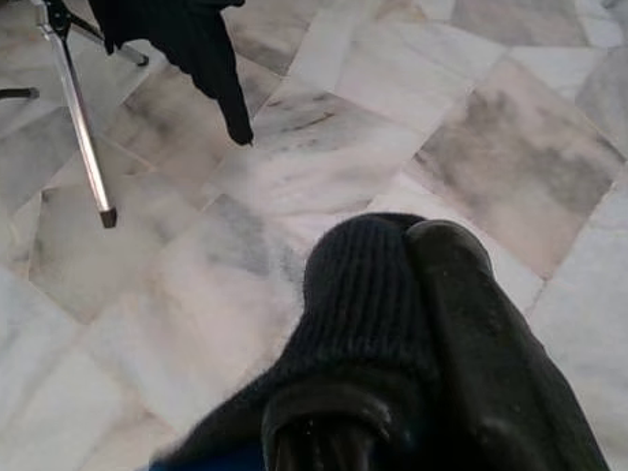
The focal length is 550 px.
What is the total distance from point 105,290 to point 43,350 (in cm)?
13.5

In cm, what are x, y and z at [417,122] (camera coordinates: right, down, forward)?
(20.2, -22.3, 107.2)

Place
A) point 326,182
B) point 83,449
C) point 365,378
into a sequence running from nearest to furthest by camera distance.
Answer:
point 365,378 → point 83,449 → point 326,182

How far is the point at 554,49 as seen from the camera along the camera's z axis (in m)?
1.137

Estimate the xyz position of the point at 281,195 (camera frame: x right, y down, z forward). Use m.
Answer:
(-0.059, -0.074, 1.015)

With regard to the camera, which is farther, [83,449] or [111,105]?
[111,105]

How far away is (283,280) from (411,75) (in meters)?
0.533

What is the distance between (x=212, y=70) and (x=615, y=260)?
2.269 feet

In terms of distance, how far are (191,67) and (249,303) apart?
0.395 meters

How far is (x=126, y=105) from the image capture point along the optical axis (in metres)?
1.200

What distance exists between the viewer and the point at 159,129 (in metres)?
1.148

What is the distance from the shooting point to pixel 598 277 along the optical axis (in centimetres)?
85.7

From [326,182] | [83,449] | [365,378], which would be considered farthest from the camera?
[326,182]

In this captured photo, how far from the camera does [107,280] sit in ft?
3.170

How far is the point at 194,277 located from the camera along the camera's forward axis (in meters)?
0.946

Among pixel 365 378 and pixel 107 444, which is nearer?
pixel 365 378

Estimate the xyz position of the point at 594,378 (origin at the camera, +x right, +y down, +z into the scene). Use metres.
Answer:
(0.394, 0.201, 0.782)

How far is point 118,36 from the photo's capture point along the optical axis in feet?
3.344

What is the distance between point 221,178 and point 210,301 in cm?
25.7

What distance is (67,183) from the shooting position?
1.097 metres

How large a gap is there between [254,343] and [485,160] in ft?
1.725

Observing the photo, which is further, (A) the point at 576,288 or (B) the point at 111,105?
(B) the point at 111,105

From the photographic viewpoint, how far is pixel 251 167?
1060 millimetres
